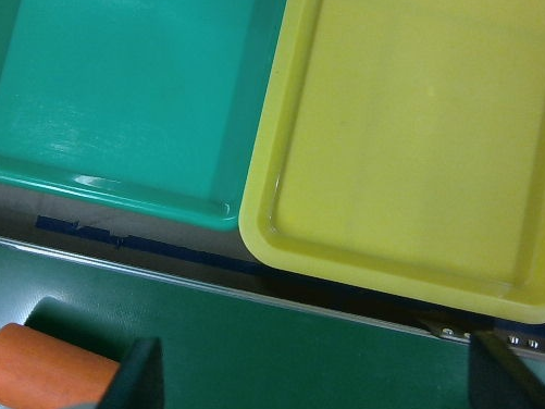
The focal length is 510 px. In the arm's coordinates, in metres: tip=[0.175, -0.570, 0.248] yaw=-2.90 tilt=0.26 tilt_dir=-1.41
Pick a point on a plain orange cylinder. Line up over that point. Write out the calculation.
Plain orange cylinder: pixel (28, 371)
Going straight down, the gripper lands at: (285, 282)
Gap right in the image ≈ -0.161 m
Gap up in the image ≈ -0.043 m
Image right, in the arm's axes = (cos(yaw), sin(yaw)) = (cos(-2.90), sin(-2.90)) = (-0.971, -0.239)
Image up, in the arm's axes = (-sin(yaw), cos(yaw)) = (0.239, -0.971)
Move = gap right × image right + gap up × image up = -0.161 × (-0.971, -0.239) + (-0.043) × (0.239, -0.971) = (0.146, 0.080) m
Target = tip + move = (0.175, -0.570) + (0.146, 0.080) = (0.321, -0.490) m
Length of the move = √(0.146² + 0.080²) = 0.166 m
Lined up before moving (within 0.02 m)? 0.166 ≥ 0.02, so no
